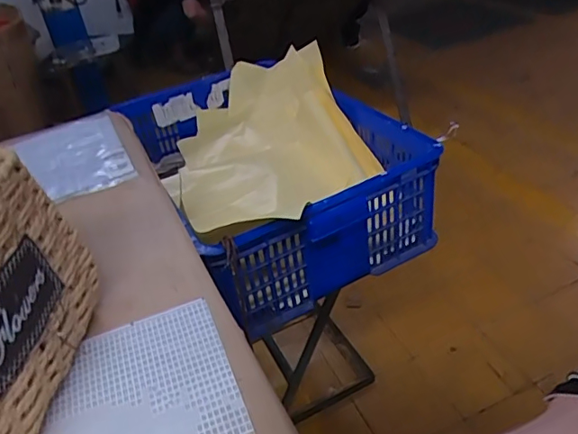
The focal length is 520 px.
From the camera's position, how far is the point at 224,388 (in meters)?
0.410

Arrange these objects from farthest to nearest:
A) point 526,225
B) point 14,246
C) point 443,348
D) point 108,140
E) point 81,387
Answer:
1. point 526,225
2. point 443,348
3. point 108,140
4. point 81,387
5. point 14,246

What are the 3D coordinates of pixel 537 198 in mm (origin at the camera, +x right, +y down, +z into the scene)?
(873, -65, 1820)

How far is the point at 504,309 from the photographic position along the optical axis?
4.685 ft

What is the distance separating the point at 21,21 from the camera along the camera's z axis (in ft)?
7.733

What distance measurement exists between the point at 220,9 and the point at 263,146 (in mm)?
1426

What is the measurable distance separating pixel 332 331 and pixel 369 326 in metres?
0.109

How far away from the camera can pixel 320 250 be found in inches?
29.48

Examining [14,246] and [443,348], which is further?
[443,348]

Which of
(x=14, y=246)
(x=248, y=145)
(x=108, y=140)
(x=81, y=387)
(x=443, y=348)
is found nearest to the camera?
(x=14, y=246)

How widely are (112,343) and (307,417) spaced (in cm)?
85.3

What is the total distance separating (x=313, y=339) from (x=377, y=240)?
0.380 meters

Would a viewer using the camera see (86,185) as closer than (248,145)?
Yes

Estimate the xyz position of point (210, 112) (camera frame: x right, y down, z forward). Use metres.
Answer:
(-0.190, -0.253, 1.252)

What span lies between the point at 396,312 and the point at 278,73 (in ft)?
2.406

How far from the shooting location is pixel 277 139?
3.754 ft

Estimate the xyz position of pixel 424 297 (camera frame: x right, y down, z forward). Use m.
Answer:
(0.394, 0.234, 1.508)

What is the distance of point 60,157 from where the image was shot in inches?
30.34

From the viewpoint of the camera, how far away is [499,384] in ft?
4.023

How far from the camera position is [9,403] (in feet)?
1.137

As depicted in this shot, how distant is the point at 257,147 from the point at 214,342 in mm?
731

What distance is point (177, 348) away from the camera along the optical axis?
45.0 centimetres

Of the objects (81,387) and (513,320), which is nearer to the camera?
(81,387)
